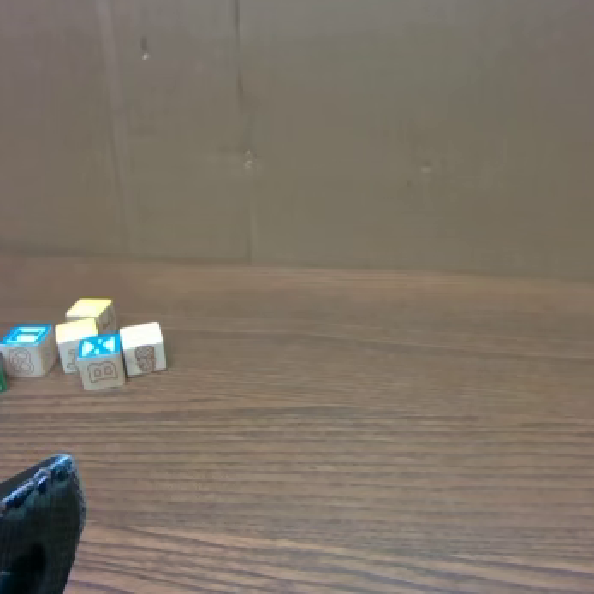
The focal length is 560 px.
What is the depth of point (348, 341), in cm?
49.2
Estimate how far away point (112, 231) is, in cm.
65.0
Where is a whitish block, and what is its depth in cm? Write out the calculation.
Pixel: (141, 338)
Edge pixels: (139, 326), (147, 371)
Span in the image = √((147 - 139)² + (371 - 326)²) = 46 px
Actual span ≈ 3.7 cm
Distance from the camera = focal length · actual span / span in the image = 560 · 3.7 / 46 = 45.0 cm
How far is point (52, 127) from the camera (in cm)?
60.7
